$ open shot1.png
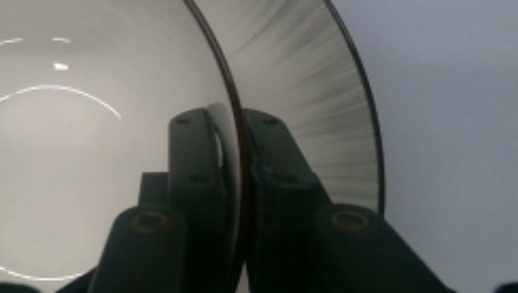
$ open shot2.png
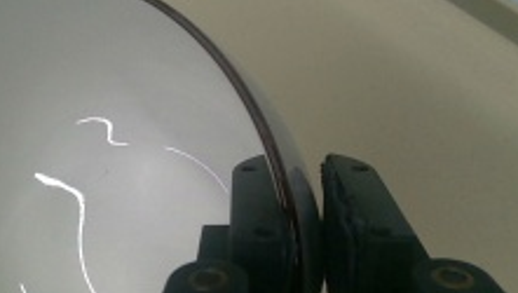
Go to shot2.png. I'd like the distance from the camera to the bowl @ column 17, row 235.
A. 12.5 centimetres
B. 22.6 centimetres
A
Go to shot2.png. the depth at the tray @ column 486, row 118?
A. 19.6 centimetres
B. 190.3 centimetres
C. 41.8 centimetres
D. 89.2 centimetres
A
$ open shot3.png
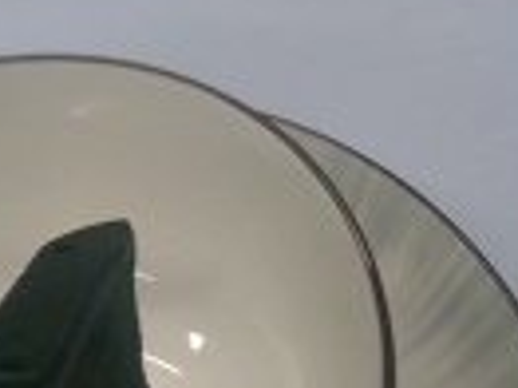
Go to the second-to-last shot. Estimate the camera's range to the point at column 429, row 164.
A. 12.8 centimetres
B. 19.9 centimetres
B
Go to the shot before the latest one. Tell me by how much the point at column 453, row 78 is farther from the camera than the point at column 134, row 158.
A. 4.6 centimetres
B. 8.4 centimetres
B
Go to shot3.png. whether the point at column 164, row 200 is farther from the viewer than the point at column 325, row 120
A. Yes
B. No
B
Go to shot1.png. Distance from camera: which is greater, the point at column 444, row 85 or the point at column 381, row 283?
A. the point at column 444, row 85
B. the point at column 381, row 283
A
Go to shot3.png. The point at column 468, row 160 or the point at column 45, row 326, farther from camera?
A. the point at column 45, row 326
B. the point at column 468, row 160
B
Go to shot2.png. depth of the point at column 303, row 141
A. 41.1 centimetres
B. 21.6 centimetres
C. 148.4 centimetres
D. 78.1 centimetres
B
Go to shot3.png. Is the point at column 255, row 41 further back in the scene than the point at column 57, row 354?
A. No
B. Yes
B
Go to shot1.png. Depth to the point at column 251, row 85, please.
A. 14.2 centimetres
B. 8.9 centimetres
A
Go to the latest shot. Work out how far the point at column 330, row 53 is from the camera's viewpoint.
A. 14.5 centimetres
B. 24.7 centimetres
B
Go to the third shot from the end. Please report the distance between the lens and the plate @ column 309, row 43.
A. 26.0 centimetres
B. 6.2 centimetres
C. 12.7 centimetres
C
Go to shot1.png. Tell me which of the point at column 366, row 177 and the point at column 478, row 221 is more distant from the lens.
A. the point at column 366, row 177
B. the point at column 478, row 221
B
